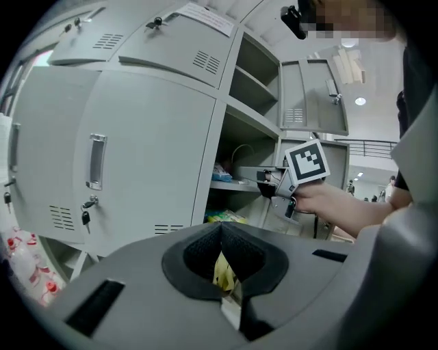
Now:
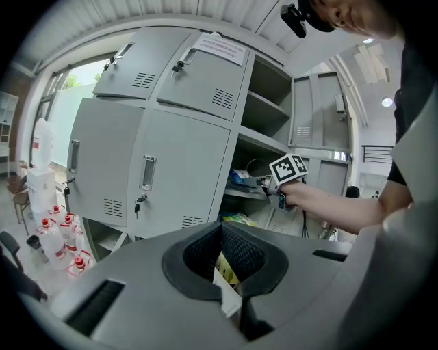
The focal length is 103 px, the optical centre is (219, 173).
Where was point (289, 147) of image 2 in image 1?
[281, 130]
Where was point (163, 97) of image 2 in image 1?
[127, 54]
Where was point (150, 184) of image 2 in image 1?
[100, 179]
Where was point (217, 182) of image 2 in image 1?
[200, 166]
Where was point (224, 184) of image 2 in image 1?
[210, 172]
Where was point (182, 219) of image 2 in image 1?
[154, 229]
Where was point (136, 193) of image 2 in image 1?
[83, 195]
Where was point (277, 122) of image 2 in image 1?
[264, 104]
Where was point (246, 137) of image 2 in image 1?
[235, 110]
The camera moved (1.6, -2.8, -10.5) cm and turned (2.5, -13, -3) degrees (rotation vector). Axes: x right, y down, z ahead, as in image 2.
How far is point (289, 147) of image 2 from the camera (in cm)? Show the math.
Same point in image 1: (281, 130)
Lens distortion: too large to triangulate
Depth ≈ 40.5 cm
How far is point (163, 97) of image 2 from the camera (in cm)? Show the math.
Same point in image 1: (127, 54)
Lens distortion: too large to triangulate
Depth ≈ 25.8 cm
